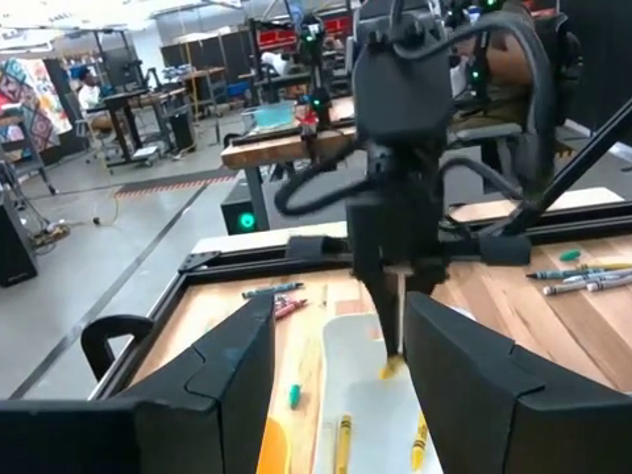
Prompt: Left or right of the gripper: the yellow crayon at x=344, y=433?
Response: right

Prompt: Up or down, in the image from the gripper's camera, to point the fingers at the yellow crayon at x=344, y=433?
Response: down

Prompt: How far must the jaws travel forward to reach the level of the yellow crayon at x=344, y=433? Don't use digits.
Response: twenty centimetres

